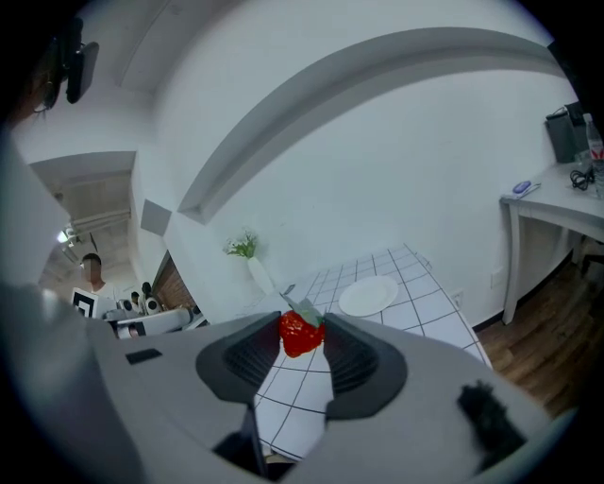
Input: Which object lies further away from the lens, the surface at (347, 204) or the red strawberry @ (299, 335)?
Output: the surface at (347, 204)
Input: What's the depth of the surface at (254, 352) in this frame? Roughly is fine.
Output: 71 millimeters
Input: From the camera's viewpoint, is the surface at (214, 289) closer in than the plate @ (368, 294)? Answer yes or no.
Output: no
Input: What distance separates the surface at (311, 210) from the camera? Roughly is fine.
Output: 591 millimeters
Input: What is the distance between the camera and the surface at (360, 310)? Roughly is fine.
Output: 288 millimeters
